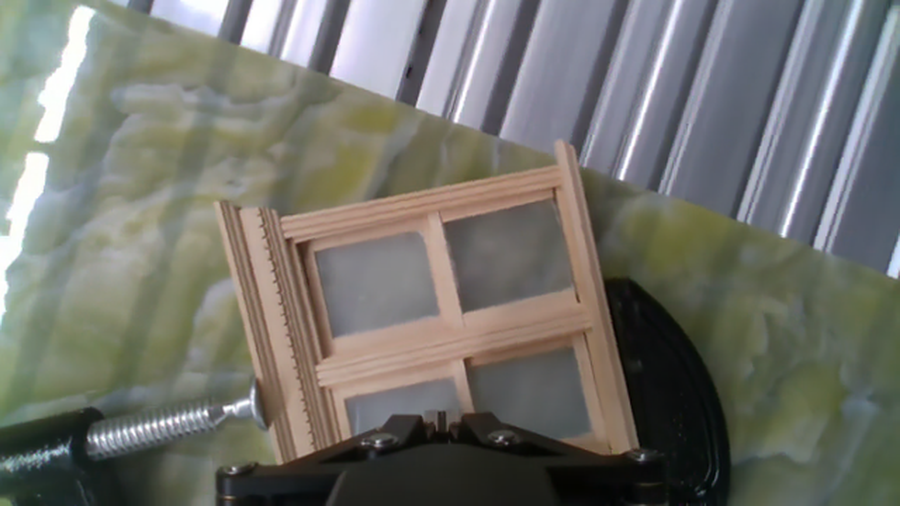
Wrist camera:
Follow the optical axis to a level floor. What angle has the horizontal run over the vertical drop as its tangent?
4 deg
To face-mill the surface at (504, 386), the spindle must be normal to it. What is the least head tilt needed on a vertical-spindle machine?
3 deg
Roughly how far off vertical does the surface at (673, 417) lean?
78 deg
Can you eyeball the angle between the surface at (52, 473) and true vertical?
76 deg
